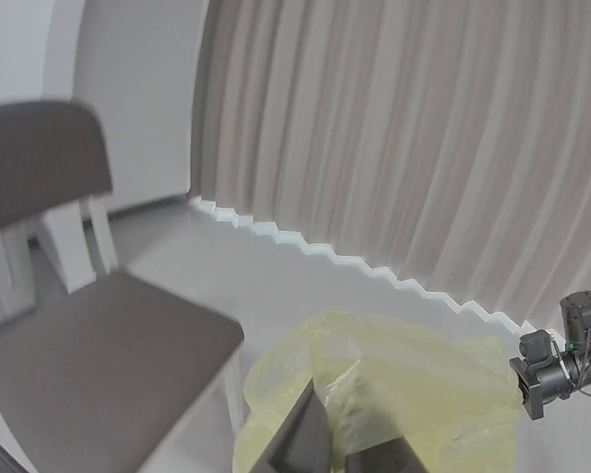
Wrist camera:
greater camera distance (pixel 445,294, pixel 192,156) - pixel 192,156
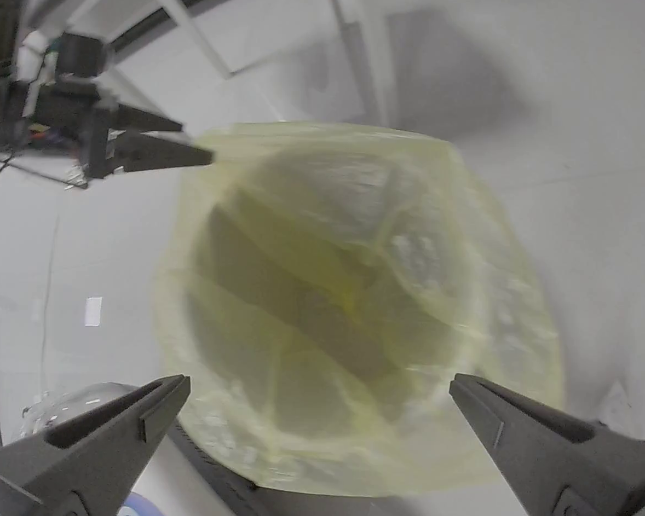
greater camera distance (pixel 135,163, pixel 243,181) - pixel 243,181
